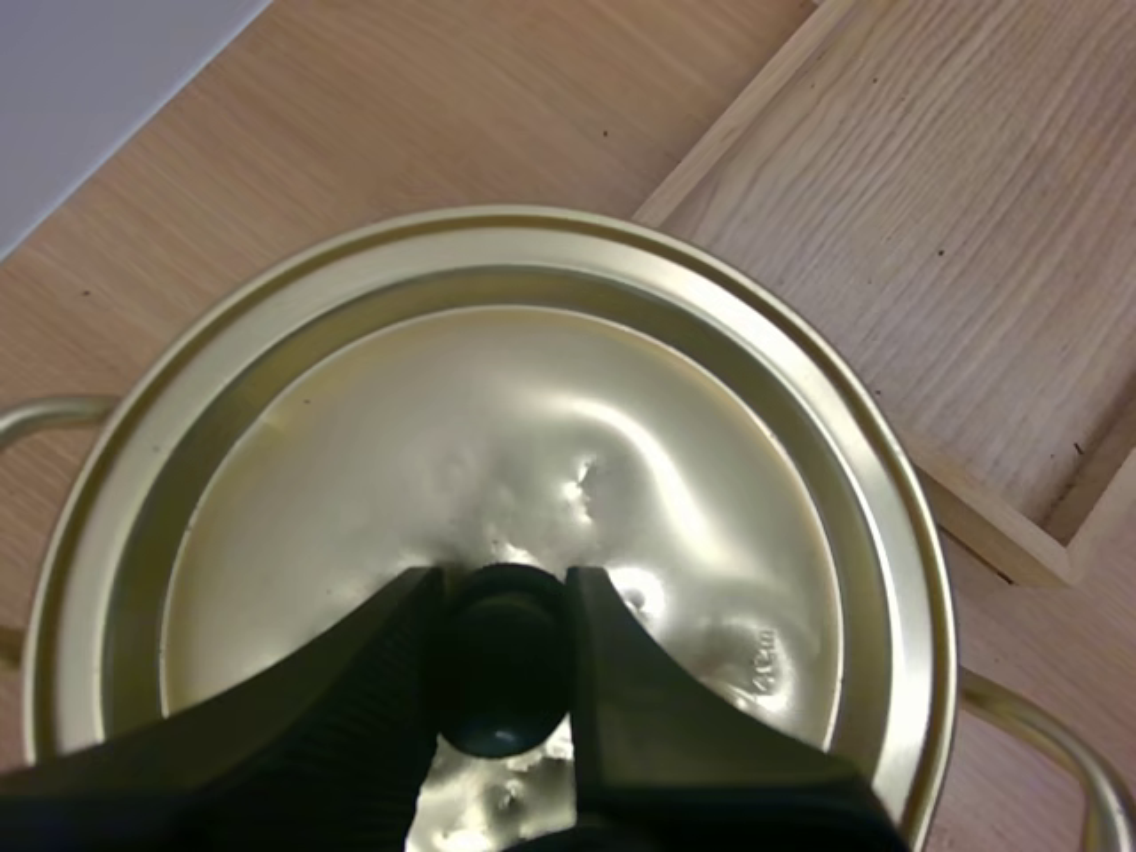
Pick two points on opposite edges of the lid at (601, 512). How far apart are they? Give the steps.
Real span ≈ 16.3 cm
Opposite edges: (88, 462), (936, 546)
Span in the image = √((936 - 88)² + (546 - 462)²) = 852 px
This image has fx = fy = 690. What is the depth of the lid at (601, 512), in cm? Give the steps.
Distance from the camera = focal length × real span / span in the image = 690 × 16.3 / 852 = 13.2 cm
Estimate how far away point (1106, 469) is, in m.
0.198
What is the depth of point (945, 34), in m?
0.232
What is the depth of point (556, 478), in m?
0.142
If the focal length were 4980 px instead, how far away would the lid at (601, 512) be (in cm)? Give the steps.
Distance from the camera = focal length × real span / span in the image = 4980 × 16.3 / 852 = 95.3 cm
